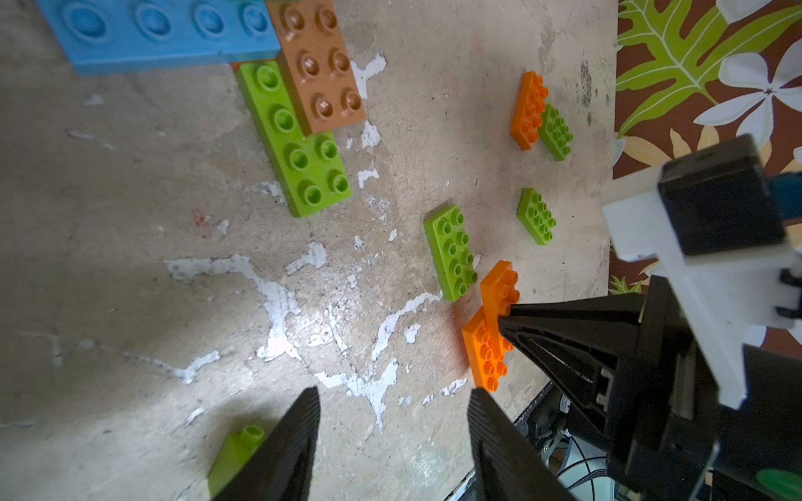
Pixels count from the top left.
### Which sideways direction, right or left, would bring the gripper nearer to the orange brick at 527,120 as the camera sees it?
right

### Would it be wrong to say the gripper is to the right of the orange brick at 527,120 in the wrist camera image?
yes

